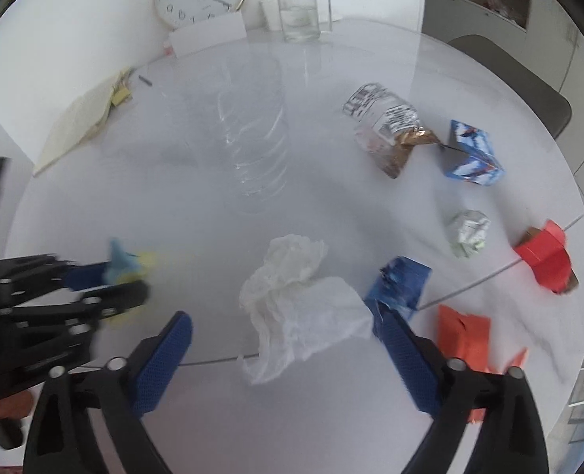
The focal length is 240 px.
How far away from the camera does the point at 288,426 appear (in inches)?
4.94

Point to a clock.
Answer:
[199, 2]

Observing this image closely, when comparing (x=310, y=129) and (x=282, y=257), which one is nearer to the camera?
(x=282, y=257)

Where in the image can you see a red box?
(547,259)

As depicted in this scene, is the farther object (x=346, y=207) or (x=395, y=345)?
(x=346, y=207)

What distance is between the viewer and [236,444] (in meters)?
0.120

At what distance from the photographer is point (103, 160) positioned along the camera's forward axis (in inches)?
11.08

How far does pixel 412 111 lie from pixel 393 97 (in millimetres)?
25

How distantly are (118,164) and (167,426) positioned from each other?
0.320 metres

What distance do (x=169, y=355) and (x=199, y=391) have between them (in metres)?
0.089

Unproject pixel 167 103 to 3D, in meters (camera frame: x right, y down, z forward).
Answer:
(-0.206, -0.227, 0.326)

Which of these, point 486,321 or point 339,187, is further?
point 339,187

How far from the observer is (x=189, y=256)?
0.620 ft

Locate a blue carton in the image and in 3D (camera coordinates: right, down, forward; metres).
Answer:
(473, 153), at (0.160, -0.075, 0.161)

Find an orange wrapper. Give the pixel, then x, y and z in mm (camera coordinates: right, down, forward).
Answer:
(461, 334), at (111, 62, 121)

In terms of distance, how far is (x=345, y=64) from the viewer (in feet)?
1.068

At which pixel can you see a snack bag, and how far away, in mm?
(389, 132), 188 mm

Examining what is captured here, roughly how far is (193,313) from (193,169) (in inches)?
5.89

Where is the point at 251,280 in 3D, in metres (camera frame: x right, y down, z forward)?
(-0.026, 0.028, 0.154)

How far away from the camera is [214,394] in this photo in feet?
0.454

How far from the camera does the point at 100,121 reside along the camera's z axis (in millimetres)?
333

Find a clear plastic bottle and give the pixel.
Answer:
(255, 144)

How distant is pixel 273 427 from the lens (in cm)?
12.6
